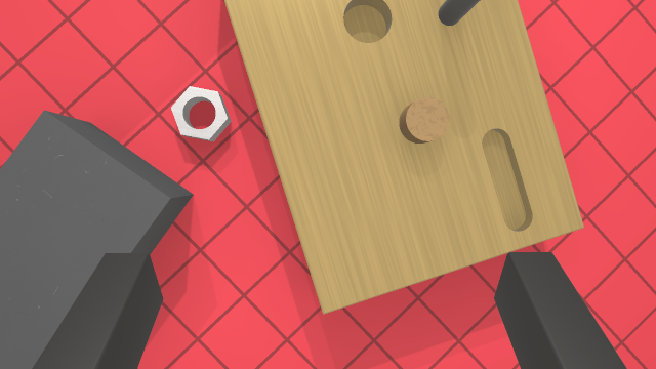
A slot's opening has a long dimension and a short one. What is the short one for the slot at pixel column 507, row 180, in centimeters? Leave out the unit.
1

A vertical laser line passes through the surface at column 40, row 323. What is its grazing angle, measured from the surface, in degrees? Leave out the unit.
90

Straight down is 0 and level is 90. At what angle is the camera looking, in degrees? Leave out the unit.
4

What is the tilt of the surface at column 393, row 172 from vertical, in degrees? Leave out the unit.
90

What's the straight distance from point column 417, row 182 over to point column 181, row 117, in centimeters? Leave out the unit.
9

